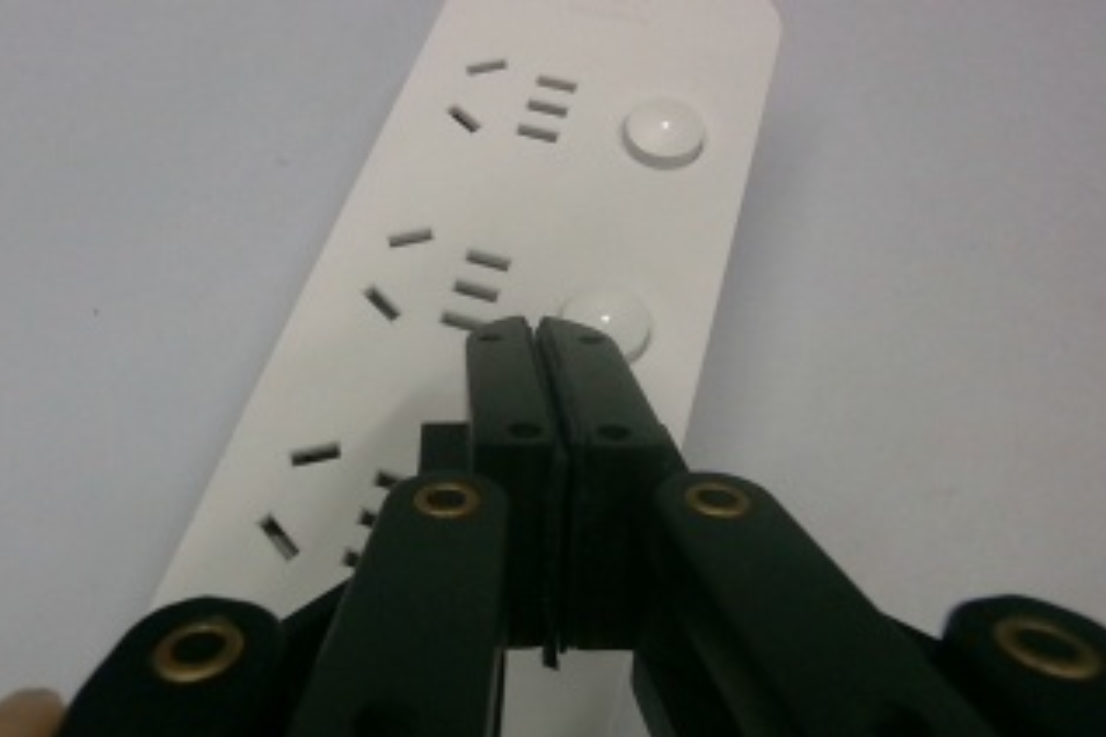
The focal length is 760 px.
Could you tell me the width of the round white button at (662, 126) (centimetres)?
About 1.5 centimetres, judging by the image.
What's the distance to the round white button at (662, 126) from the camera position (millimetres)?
Maybe 137 millimetres.
